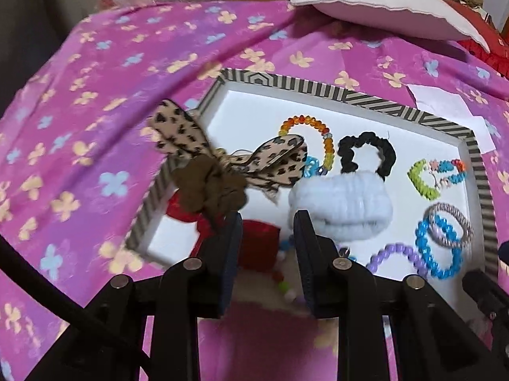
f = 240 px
Which way do you tap the black scrunchie seen at (344, 149), left or right in this view, to close the gap between it and the brown scrunchie seen at (212, 190)?
Answer:
Left
If the arm is centered on the brown scrunchie seen at (212, 190) and needs to be centered on the black scrunchie seen at (344, 149), does it move right or left in the camera view?
Answer:
Right
